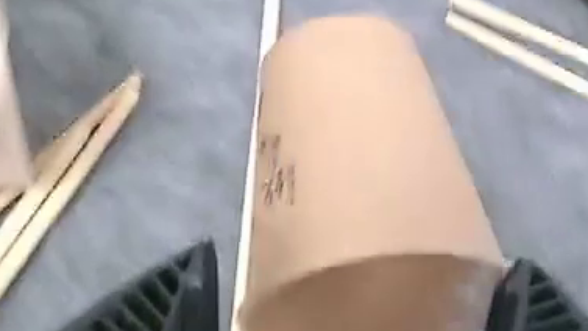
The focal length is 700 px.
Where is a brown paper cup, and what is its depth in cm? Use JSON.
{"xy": [340, 192], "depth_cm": 16.8}
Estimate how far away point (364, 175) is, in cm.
17.0
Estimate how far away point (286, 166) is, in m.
0.185
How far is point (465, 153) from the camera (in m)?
0.258
